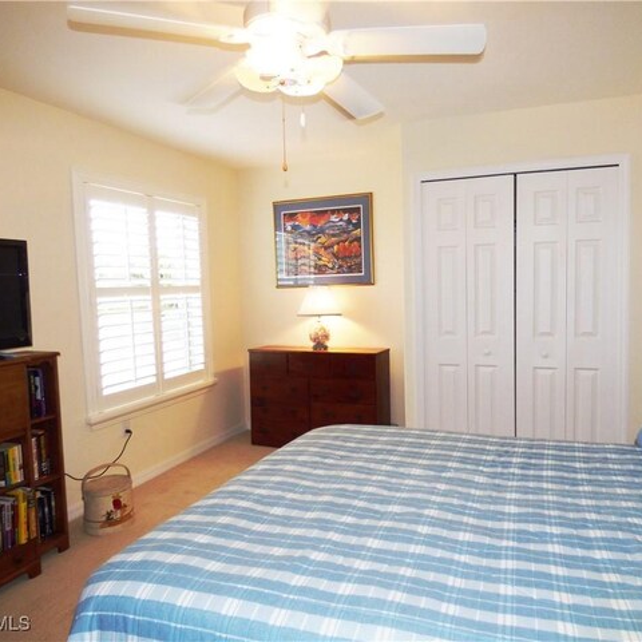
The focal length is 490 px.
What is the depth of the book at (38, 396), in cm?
246.1
